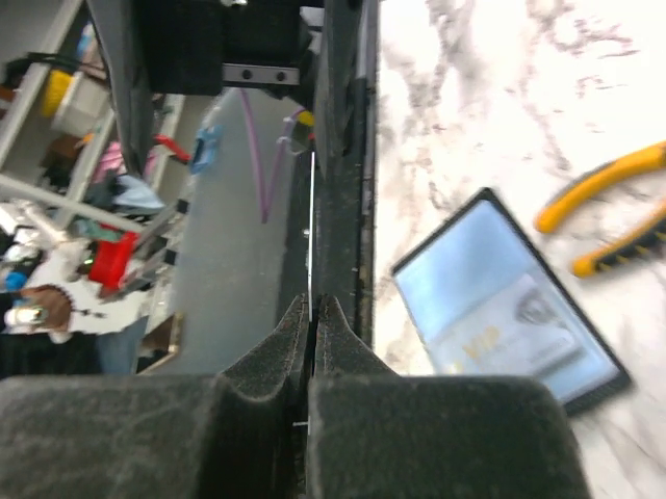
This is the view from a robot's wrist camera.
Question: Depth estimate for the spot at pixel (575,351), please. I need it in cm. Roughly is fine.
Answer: I'd say 23 cm.

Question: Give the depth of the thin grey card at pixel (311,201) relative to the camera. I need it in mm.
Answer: 489 mm or so.

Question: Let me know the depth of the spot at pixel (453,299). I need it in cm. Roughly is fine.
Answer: The spot at pixel (453,299) sits about 30 cm away.

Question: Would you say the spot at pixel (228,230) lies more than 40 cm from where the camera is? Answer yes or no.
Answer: yes

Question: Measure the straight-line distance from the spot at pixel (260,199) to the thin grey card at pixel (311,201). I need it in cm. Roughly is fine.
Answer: I get 14 cm.

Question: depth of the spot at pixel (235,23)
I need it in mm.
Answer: About 218 mm from the camera.

